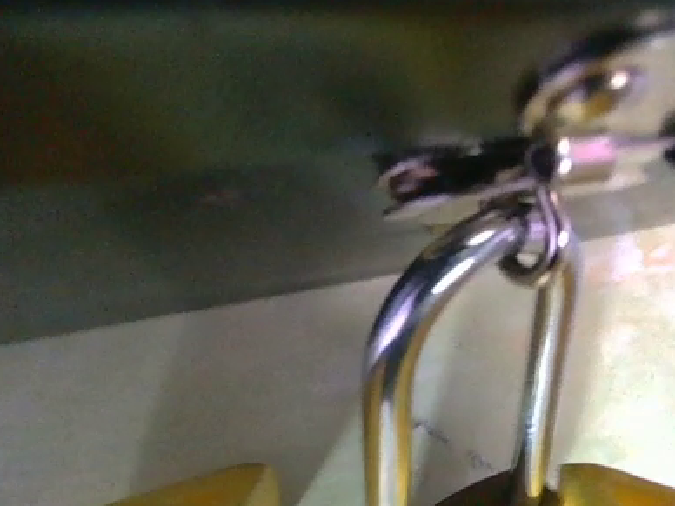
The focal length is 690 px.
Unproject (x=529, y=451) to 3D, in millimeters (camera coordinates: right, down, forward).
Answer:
(23, 24, 81)

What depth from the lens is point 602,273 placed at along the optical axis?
4.80 inches

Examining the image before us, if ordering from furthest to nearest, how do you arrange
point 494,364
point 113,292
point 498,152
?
point 494,364 > point 113,292 > point 498,152

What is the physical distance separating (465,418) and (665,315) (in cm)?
4.6

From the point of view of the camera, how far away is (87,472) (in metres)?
0.09

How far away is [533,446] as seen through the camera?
0.08 m

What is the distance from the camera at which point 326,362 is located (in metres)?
0.10

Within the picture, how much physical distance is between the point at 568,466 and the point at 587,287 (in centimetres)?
4.3

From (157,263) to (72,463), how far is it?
4.0 centimetres

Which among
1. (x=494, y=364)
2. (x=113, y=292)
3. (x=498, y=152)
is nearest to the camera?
(x=498, y=152)

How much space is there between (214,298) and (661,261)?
0.09 metres

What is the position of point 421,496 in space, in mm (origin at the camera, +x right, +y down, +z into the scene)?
(13, 37, 104)

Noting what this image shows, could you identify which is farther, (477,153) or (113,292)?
(113,292)

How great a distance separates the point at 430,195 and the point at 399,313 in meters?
0.01

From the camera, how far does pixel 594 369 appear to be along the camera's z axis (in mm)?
117

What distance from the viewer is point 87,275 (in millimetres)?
68

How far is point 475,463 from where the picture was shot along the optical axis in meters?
0.11

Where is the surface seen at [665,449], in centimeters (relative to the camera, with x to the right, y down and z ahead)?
(5.9, 3.5, 11.7)

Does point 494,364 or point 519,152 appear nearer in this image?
point 519,152

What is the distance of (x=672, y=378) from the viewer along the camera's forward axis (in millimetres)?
121

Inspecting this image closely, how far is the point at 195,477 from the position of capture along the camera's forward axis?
0.289 ft

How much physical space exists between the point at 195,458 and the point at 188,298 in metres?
0.02
